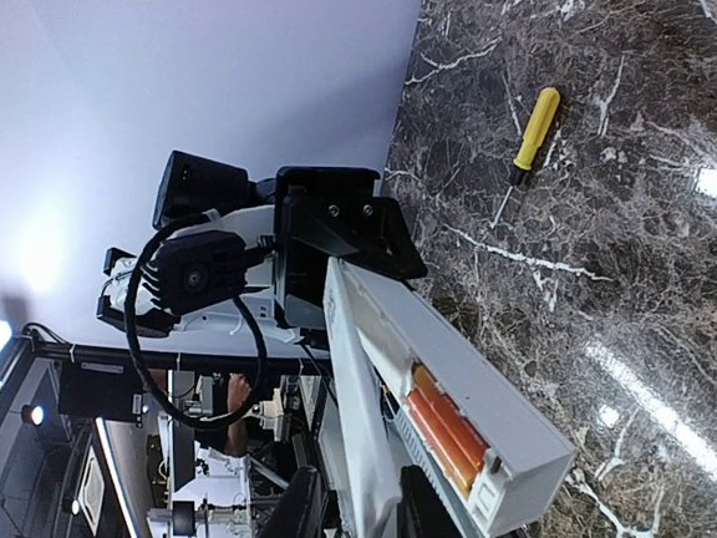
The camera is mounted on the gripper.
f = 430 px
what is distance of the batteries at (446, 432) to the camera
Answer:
The distance from the camera to the batteries at (446, 432) is 11.2 centimeters.
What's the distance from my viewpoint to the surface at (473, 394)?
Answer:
From where the picture was taken, the surface at (473, 394) is about 11.3 centimeters away.
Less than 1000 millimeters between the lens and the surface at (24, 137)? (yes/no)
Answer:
Yes.
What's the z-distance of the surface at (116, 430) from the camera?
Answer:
The depth of the surface at (116, 430) is 397.1 centimeters.
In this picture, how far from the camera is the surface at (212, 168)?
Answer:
From where the picture was taken, the surface at (212, 168) is about 28.1 centimeters away.
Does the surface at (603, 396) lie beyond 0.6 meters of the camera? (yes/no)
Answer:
No.
